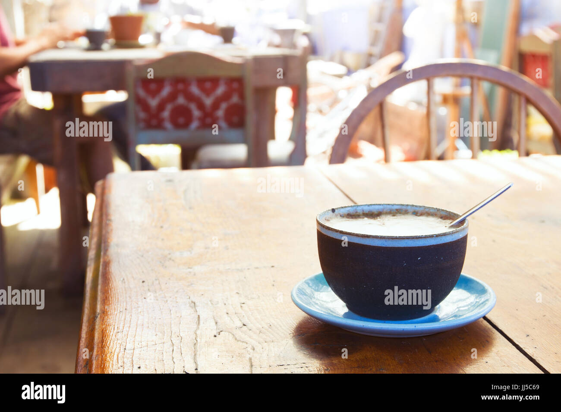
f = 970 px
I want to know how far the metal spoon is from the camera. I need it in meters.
about 0.78 meters
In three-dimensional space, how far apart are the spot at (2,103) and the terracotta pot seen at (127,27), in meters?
about 0.50 meters
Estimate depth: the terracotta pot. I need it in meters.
about 3.35 meters
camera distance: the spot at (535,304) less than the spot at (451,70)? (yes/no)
yes
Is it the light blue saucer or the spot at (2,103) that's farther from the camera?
the spot at (2,103)
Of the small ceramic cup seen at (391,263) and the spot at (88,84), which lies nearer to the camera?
the small ceramic cup seen at (391,263)
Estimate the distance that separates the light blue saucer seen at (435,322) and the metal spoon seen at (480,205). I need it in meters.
about 0.10 meters
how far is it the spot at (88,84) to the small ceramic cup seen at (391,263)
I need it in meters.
about 2.08 meters
